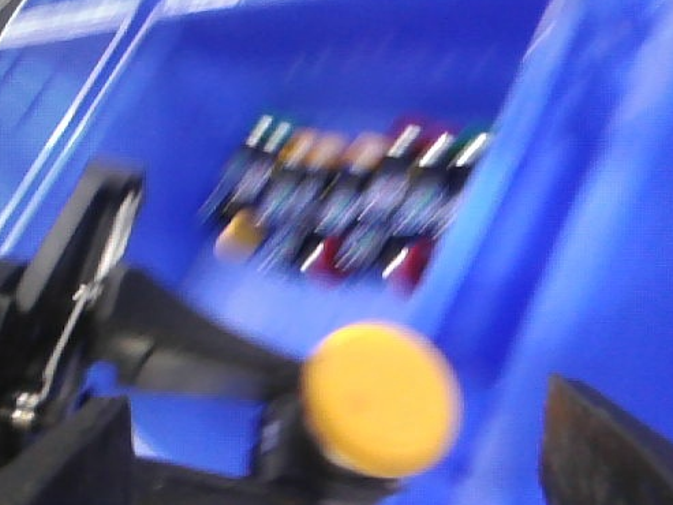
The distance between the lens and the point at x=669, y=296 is 25.4 cm.
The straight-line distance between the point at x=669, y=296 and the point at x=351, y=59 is 31.7 cm.
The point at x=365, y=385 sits 17.2 cm from the camera.
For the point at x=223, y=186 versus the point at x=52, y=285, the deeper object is the point at x=223, y=186.
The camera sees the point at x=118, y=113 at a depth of 59.4 cm.
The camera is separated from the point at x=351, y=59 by 50.2 cm.
